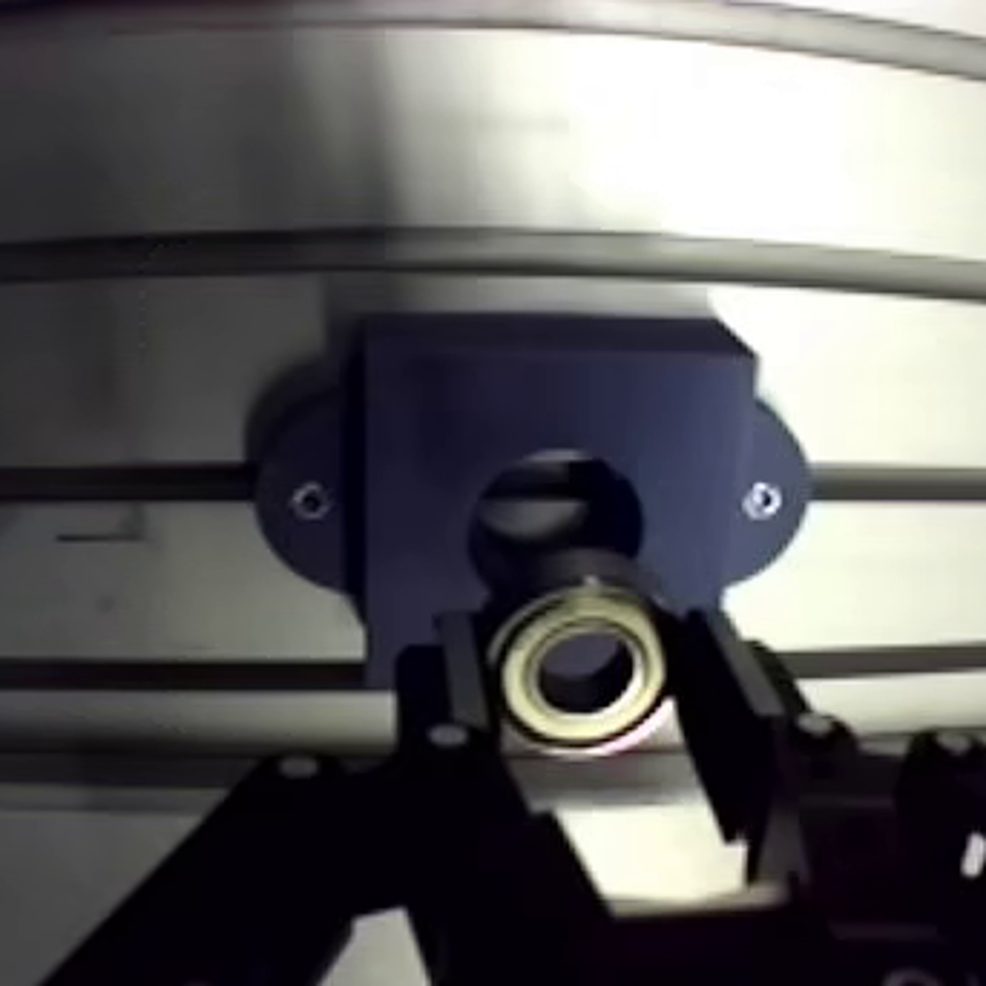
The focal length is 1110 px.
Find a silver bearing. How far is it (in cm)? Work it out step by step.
Pixel: (582, 711)
Edges: (505, 693), (662, 648)
Apparent span = sqrt((662 - 505)^2 + (693 - 648)^2) = 163 px
Actual span ≈ 2.7 cm
Distance from the camera = focal length * actual span / apparent span = 1110 * 2.7 / 163 = 18.4 cm
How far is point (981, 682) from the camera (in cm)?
26.7
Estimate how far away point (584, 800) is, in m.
0.27
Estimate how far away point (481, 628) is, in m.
0.18
